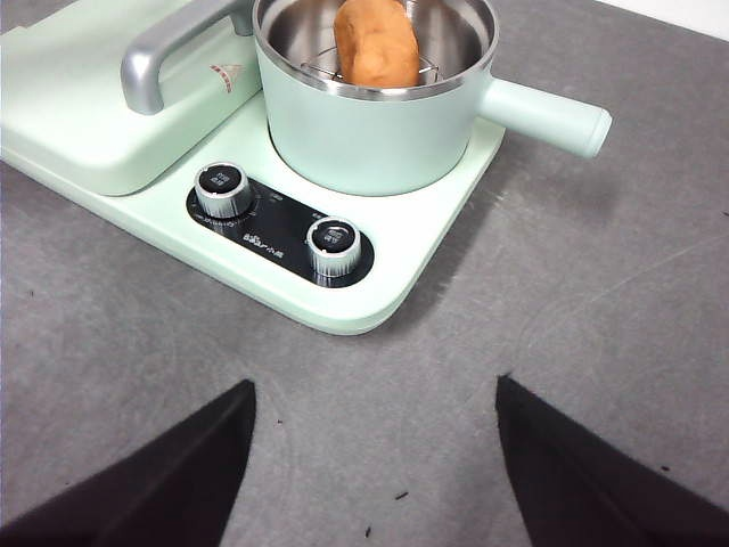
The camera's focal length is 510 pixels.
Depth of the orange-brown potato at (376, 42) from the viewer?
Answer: Looking through the camera, the orange-brown potato at (376, 42) is about 12.7 inches away.
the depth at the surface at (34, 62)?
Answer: Measured from the camera, the surface at (34, 62) is 14.5 inches away.
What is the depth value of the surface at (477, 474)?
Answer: The picture puts the surface at (477, 474) at a depth of 12.2 inches.
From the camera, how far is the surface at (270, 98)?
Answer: The surface at (270, 98) is at a depth of 13.4 inches.
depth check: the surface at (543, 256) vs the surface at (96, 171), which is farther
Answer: Comparing the surface at (543, 256) with the surface at (96, 171), the object at greater depth is the surface at (543, 256).
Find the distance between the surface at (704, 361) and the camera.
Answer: The z-distance from the camera to the surface at (704, 361) is 14.3 inches.
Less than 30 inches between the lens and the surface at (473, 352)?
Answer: yes
